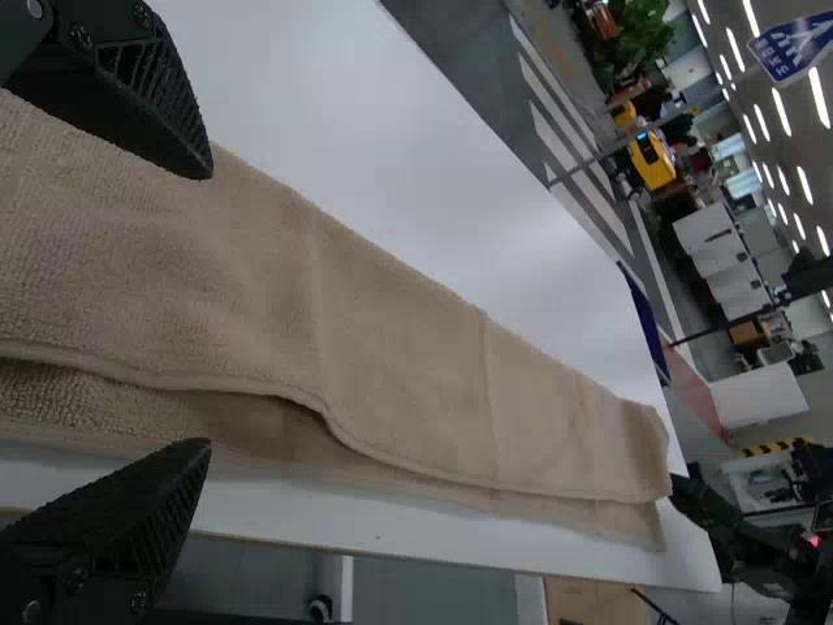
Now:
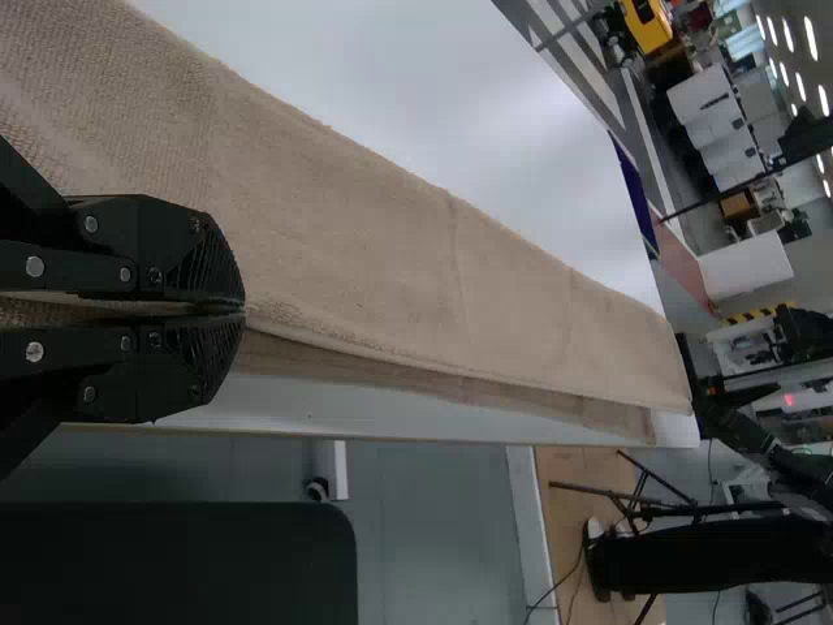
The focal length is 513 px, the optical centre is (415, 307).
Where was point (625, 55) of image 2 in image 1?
[632, 189]
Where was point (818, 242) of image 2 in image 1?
[827, 377]
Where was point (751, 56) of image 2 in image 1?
[750, 196]
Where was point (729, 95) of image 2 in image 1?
[732, 230]
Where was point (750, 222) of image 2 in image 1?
[760, 351]
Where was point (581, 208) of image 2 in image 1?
[599, 344]
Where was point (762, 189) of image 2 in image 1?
[769, 319]
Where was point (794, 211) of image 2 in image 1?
[804, 343]
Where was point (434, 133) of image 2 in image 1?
[476, 280]
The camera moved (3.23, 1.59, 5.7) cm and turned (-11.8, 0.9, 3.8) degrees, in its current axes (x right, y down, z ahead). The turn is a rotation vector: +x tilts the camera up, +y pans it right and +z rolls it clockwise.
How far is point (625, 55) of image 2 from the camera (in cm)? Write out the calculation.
In image 1: (632, 189)
Lens distortion: small
With the camera's turn undone = (632, 189) rotated by (11.8, -0.9, -3.8) degrees = (626, 56)
Parallax in x = 626 - 625 = 1 px, too small to triangulate
Estimated depth: about 664.5 cm
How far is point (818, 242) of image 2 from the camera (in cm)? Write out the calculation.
In image 1: (827, 377)
Lens distortion: small
With the camera's turn undone = (827, 377) rotated by (11.8, -0.9, -3.8) degrees = (814, 244)
Parallax in x = 814 - 818 = -4 px, too small to triangulate
Estimated depth: about 575.5 cm
